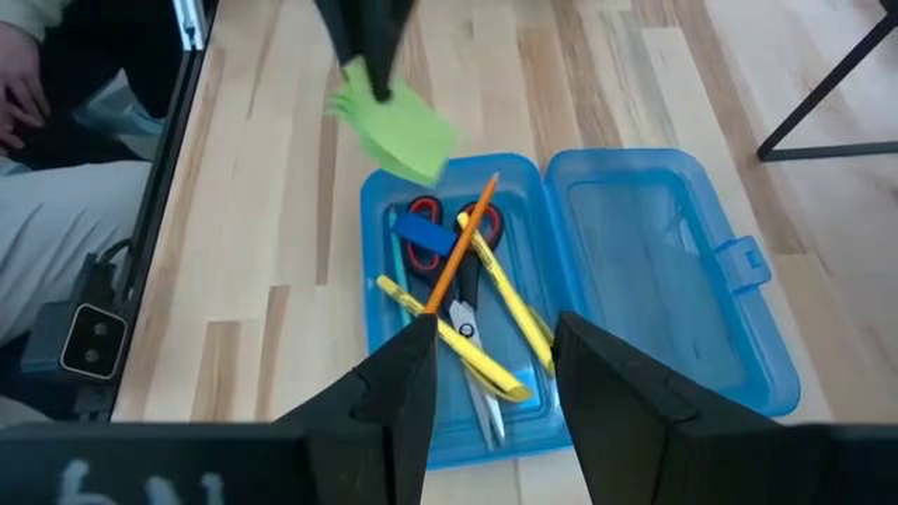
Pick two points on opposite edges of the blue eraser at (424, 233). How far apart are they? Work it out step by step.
True size: about 5.1 cm
Opposite edges: (395, 220), (453, 247)
Apparent size = sqrt((453 - 395)^2 + (247 - 220)^2) = 64 px
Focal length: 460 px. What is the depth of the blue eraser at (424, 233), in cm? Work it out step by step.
Depth = focal length * true size / apparent size = 460 * 5.1 / 64 = 36.7 cm
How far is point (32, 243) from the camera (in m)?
0.564
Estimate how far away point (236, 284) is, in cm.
35.2
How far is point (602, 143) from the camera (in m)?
0.412
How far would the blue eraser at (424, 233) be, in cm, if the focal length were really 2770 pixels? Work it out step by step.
Depth = focal length * true size / apparent size = 2770 * 5.1 / 64 = 220.7 cm
